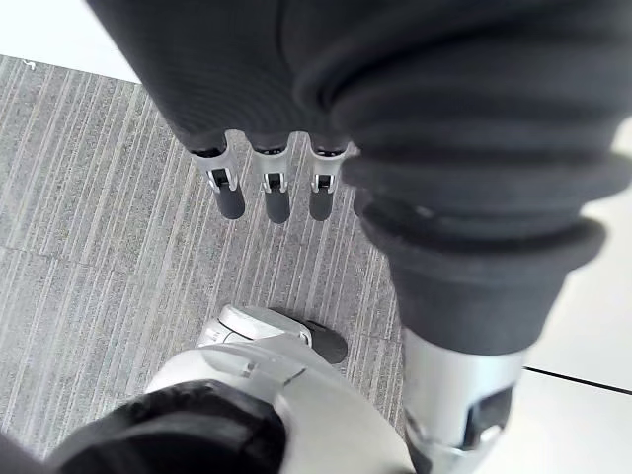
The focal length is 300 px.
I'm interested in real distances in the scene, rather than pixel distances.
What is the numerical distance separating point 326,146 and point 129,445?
0.507 ft

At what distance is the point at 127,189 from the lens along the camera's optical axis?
62.7 cm

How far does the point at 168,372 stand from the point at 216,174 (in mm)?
99

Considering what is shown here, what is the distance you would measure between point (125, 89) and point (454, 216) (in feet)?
2.655

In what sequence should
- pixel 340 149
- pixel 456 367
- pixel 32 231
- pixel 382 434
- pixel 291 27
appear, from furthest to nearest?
pixel 32 231
pixel 340 149
pixel 382 434
pixel 456 367
pixel 291 27

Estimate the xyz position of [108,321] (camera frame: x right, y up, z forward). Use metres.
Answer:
(-0.437, -0.151, 0.601)

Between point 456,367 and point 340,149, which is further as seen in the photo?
point 340,149

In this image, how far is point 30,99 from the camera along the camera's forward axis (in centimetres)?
62.4

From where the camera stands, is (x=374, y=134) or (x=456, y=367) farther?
(x=456, y=367)

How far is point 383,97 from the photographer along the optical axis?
0.061 meters

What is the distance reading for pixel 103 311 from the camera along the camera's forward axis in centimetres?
60.2

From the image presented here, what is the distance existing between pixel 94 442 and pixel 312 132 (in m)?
0.108

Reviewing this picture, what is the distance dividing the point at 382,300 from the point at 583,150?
0.622m

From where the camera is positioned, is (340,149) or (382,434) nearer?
(382,434)

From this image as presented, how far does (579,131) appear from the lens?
0.210 ft

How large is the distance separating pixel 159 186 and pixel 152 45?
654 mm

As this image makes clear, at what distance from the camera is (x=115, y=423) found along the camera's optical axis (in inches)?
3.59

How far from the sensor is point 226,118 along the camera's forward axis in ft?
0.302

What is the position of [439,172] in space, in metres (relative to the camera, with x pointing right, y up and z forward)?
(0.025, 0.016, 0.067)

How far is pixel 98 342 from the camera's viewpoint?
1.954 feet

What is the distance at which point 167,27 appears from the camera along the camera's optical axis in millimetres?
62

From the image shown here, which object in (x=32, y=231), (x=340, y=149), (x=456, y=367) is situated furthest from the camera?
(x=32, y=231)

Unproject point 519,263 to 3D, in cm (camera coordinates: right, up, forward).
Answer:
(4.6, -0.4, 7.1)
